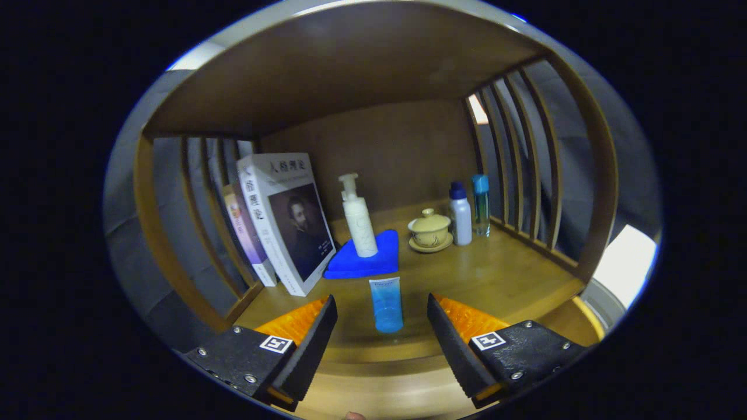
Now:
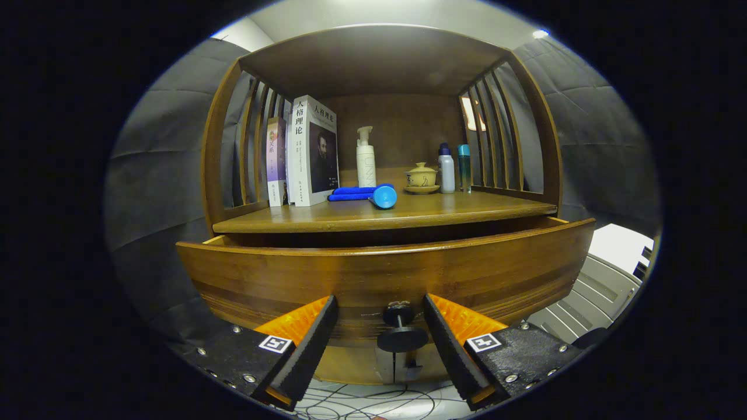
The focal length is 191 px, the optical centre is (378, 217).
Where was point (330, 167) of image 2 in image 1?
[316, 233]
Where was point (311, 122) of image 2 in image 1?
[271, 195]
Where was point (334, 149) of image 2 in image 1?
[315, 203]
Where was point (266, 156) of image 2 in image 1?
[238, 237]
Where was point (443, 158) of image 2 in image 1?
[457, 205]
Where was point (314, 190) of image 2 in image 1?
[303, 277]
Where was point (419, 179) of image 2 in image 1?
[428, 239]
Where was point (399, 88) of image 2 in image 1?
[383, 99]
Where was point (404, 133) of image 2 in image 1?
[400, 162]
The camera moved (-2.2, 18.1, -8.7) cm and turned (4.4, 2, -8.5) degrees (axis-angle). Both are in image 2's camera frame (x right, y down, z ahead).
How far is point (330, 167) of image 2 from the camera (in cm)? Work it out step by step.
Match in image 1: (316, 233)
Lens distortion: too large to triangulate
Depth ≈ 44.1 cm
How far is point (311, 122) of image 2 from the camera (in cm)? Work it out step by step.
Match in image 1: (271, 195)
Lens distortion: too large to triangulate
Depth ≈ 33.0 cm
